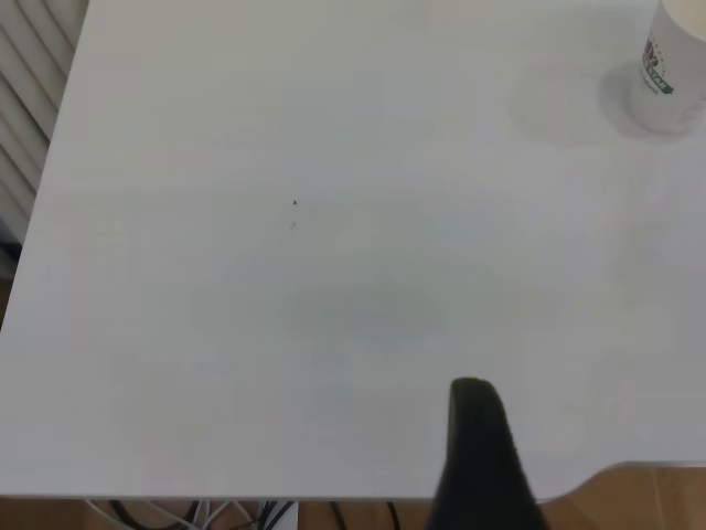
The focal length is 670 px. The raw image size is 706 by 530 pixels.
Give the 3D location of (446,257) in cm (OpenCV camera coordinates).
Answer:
(6.5, -1.2, 51.5)

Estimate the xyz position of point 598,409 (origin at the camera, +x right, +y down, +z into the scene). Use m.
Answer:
(0.163, 0.093, 0.466)

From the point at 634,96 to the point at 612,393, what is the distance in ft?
0.842

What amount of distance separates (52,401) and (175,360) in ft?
0.278

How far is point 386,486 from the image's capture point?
1.444 ft

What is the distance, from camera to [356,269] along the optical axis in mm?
510

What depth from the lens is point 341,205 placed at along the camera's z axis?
0.535 meters

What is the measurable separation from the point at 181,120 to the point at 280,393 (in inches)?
10.00

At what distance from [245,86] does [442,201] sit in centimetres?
20.2

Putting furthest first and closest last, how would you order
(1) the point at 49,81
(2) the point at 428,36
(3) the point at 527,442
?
(1) the point at 49,81, (2) the point at 428,36, (3) the point at 527,442

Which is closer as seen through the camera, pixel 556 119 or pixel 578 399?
pixel 578 399

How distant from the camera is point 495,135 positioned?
56.7cm

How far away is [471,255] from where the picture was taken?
516 mm

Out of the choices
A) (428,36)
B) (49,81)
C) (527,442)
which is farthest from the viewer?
(49,81)

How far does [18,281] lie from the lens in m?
0.504

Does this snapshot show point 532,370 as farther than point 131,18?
No

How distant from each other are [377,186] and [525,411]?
20.8 cm

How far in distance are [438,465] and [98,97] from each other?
412 mm

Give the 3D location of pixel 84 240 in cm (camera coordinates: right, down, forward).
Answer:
(-21.0, -2.5, 51.9)

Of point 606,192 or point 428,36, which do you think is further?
point 428,36

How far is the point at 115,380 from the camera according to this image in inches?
18.52

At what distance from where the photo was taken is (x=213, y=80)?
591 millimetres

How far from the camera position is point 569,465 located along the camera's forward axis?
450 millimetres
